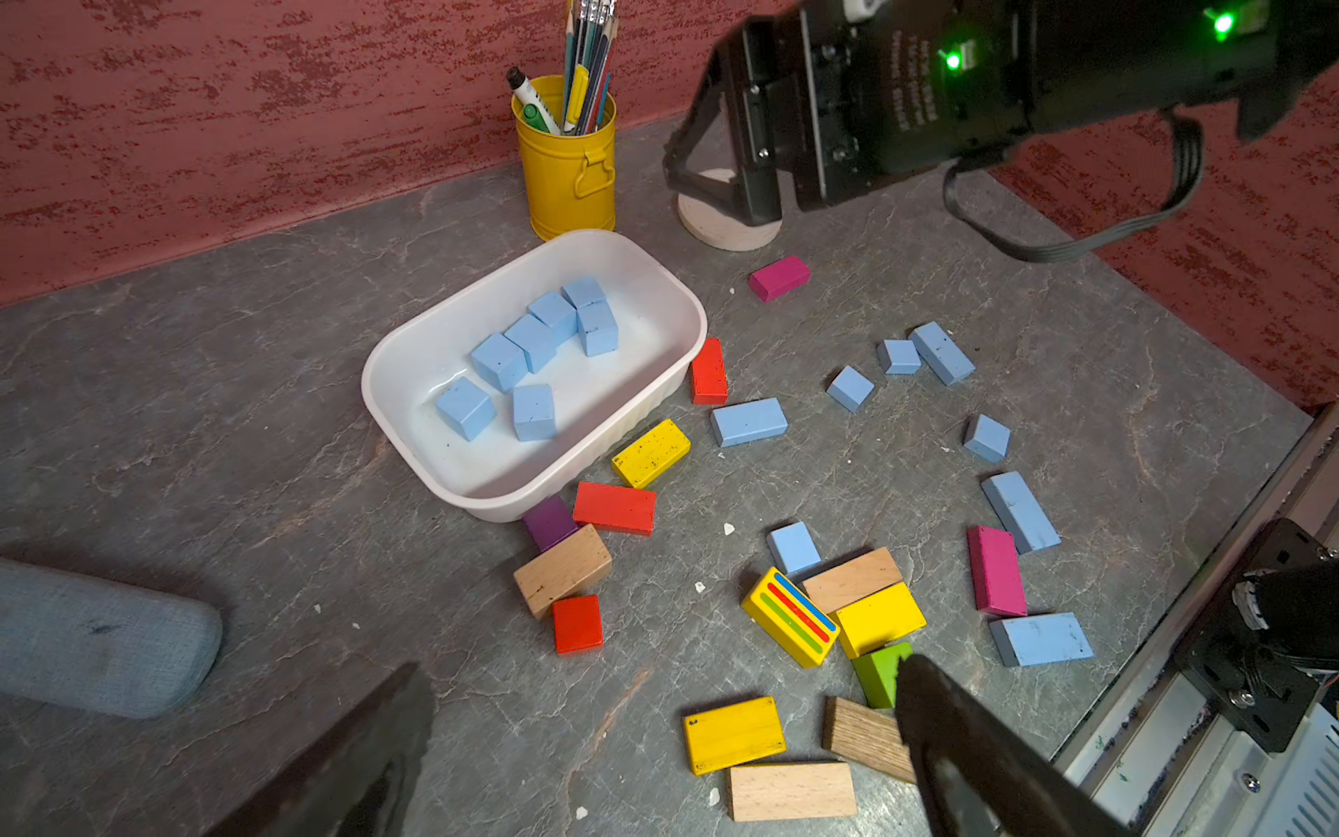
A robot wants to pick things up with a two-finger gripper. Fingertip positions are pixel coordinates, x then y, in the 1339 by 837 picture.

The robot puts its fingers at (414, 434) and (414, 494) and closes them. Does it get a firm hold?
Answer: No

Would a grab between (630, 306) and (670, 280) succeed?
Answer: Yes

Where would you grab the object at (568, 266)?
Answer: [[384, 485], [441, 442]]

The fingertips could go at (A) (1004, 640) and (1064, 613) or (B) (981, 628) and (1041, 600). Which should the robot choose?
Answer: B

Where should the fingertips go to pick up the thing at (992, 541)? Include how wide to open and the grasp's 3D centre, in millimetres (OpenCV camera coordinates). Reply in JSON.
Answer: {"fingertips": [[964, 605], [1070, 607]], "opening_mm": 87, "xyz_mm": [269, 137, 357]}

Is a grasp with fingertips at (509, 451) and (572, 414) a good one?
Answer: Yes

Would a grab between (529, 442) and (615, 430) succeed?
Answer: No

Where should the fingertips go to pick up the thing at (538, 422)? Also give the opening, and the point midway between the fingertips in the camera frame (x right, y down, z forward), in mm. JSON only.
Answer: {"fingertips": [[506, 425], [568, 418]], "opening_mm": 50, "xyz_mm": [-104, 5, 387]}

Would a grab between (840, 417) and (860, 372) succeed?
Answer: Yes

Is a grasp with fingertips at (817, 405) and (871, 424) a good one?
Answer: No

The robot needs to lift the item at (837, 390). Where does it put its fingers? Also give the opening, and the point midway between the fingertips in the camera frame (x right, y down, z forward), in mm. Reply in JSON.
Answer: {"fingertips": [[825, 374], [871, 410]], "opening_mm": 51, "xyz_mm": [172, -20, 438]}

